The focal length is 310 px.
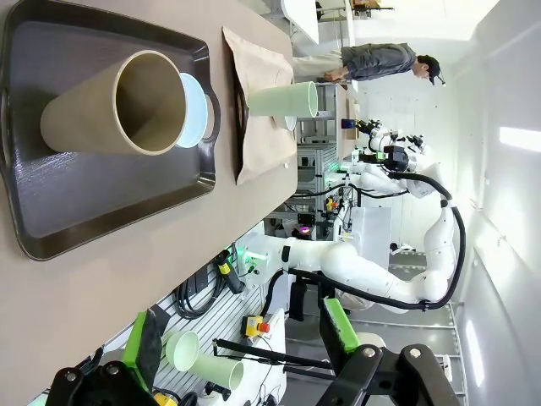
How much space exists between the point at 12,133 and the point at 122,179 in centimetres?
17.7

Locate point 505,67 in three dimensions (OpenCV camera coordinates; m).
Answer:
(2.491, -1.475, 2.206)

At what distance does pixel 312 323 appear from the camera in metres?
3.95

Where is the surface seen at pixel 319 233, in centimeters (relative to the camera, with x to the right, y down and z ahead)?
(59.6, 24.3, 322.1)

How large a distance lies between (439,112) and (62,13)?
16.664 feet

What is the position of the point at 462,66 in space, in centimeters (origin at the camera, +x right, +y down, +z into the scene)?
(282.4, -204.0, 337.5)

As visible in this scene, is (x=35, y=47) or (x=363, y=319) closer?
(x=35, y=47)

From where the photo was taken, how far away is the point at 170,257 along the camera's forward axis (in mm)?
514

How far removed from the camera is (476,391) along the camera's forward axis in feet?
7.52

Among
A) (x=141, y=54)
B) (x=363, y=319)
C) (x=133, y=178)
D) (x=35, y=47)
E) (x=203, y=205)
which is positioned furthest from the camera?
(x=363, y=319)

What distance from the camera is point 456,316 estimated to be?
3.55 metres

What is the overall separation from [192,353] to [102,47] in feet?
2.37

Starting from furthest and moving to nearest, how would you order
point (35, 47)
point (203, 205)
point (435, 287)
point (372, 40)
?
point (372, 40)
point (435, 287)
point (203, 205)
point (35, 47)

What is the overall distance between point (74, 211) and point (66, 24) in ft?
0.77

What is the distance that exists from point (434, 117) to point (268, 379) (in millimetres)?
4582

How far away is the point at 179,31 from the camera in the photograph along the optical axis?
0.43m

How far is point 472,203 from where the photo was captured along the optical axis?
11.478 feet

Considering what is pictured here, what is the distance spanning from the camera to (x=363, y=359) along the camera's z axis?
9.4cm

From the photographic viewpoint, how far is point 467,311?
128.98 inches

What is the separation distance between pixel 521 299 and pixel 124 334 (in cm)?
296.3

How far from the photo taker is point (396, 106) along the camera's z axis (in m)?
4.47

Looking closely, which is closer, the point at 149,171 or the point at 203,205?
the point at 149,171

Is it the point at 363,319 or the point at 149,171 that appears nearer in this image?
the point at 149,171
